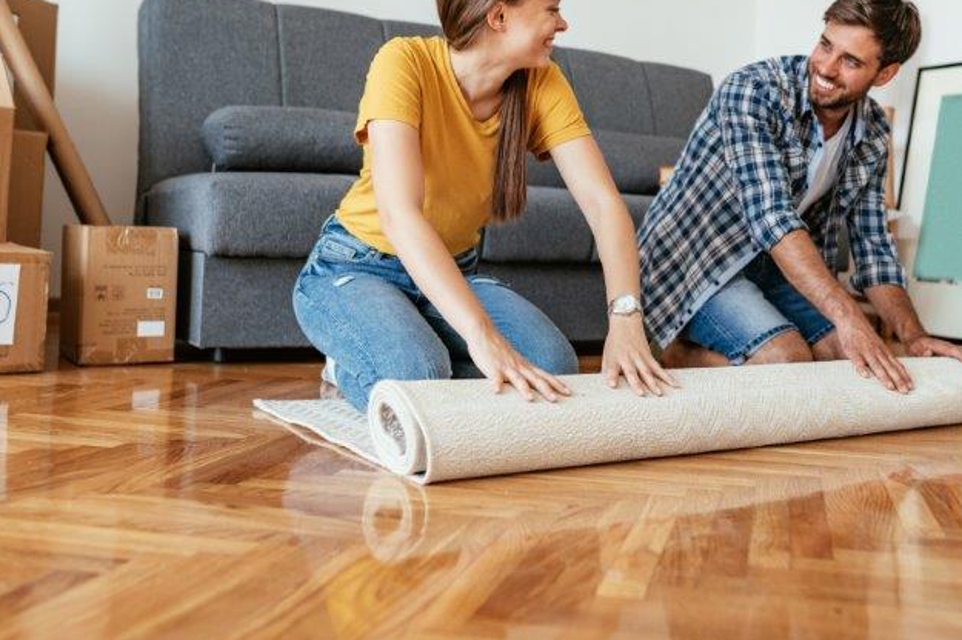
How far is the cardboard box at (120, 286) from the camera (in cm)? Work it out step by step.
Edge pixels: (120, 225), (120, 365)
True size ≈ 30.8 cm
Apparent size = 365 - 225 = 140 px
Focal length ≈ 1100 px
Distance from the camera = focal length · true size / apparent size = 1100 · 30.8 / 140 = 242.0 cm
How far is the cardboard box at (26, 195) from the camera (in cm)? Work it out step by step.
Edge pixels: (29, 129), (23, 246)
True size ≈ 27.2 cm
Apparent size = √((29 - 23)² + (246 - 129)²) = 117 px
Distance from the camera = focal length · true size / apparent size = 1100 · 27.2 / 117 = 255.7 cm
